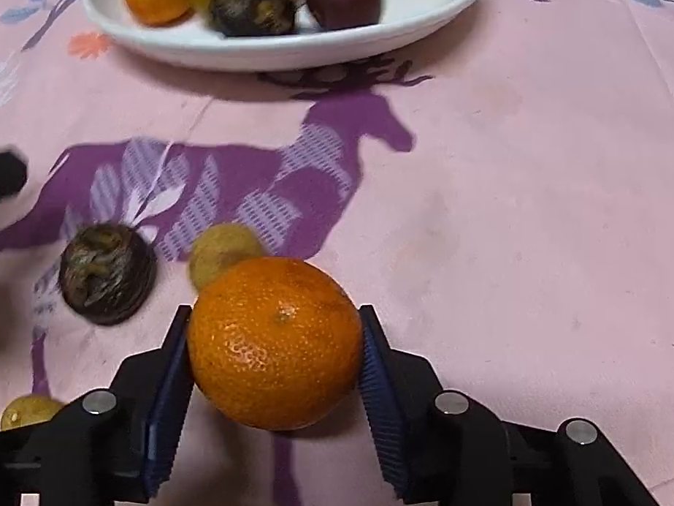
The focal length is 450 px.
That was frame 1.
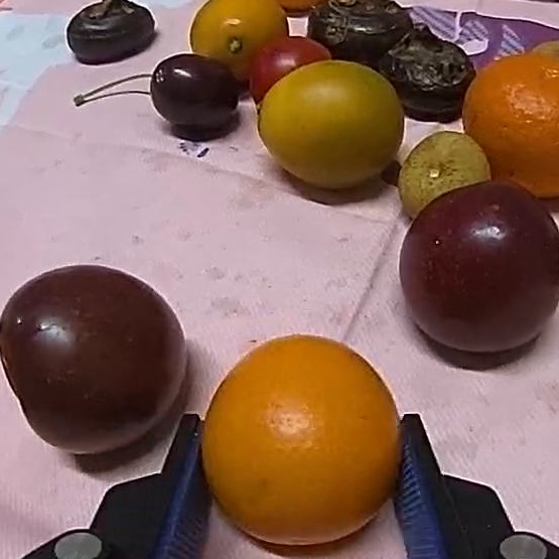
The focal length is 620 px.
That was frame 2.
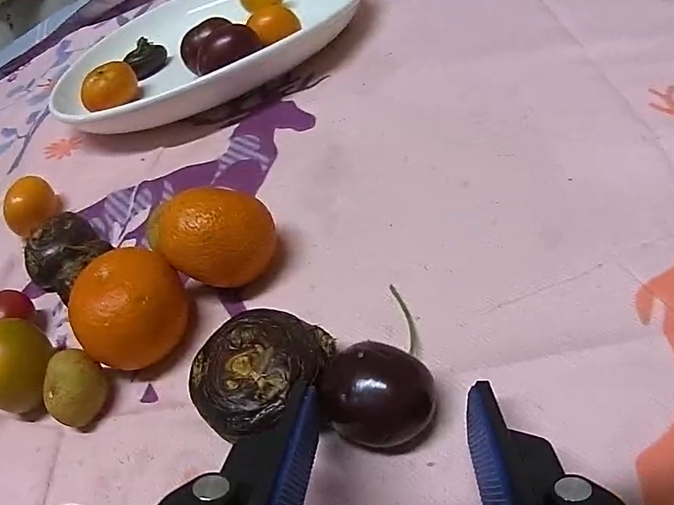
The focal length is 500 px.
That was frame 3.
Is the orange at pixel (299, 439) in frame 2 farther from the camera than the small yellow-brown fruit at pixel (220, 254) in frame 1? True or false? false
